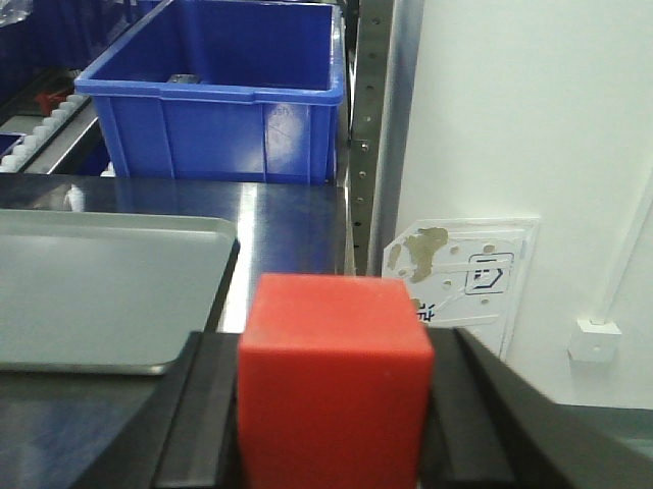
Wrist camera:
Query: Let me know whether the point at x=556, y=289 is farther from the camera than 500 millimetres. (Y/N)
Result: Y
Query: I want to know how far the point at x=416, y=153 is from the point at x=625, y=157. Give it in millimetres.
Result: The actual distance between the point at x=416, y=153 and the point at x=625, y=157 is close to 382 millimetres.
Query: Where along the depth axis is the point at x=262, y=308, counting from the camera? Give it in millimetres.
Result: The z-distance from the camera to the point at x=262, y=308 is 97 millimetres.
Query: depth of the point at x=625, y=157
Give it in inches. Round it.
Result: Looking through the camera, the point at x=625, y=157 is about 37 inches away.
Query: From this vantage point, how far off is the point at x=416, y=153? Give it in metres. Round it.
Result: Looking through the camera, the point at x=416, y=153 is about 0.93 metres away.
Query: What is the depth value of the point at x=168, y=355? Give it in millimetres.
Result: In this image, the depth of the point at x=168, y=355 is roughly 420 millimetres.
